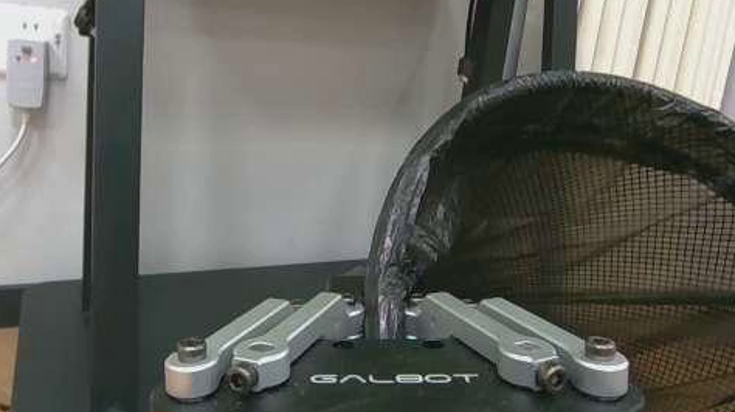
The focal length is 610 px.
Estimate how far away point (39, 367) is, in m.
0.614
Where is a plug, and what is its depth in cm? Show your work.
Pixel: (28, 61)
Endpoints: (27, 41), (27, 109)
Apparent size = 109 - 41 = 68 px
Actual size ≈ 8.2 cm
Distance from the camera = focal length * actual size / apparent size = 610 * 8.2 / 68 = 73.6 cm
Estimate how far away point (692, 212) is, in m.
0.273
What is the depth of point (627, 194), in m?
0.275
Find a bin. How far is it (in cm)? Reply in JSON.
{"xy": [588, 231], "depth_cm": 27.6}
